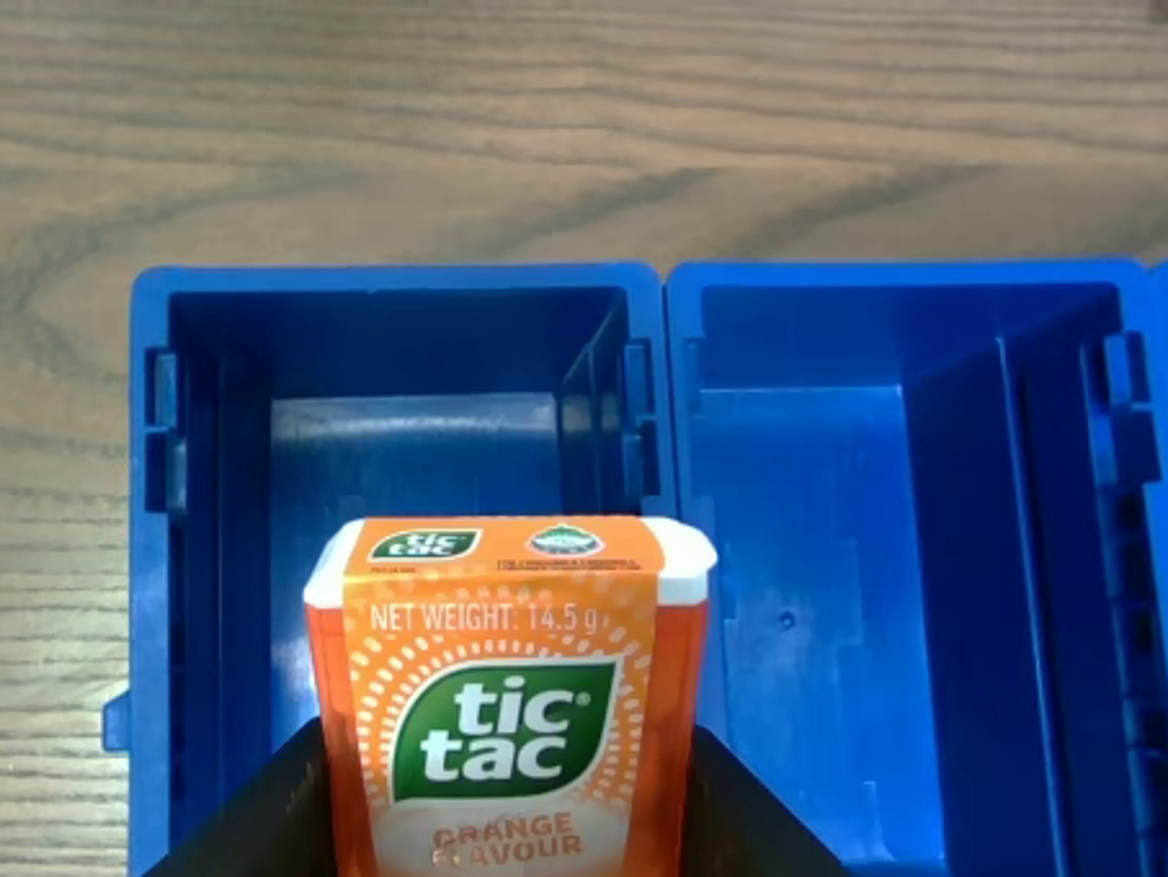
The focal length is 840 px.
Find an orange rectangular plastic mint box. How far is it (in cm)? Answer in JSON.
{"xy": [506, 630], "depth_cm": 7.6}
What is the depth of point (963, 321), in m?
0.183
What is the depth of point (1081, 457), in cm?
17.4
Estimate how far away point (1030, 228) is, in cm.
25.4
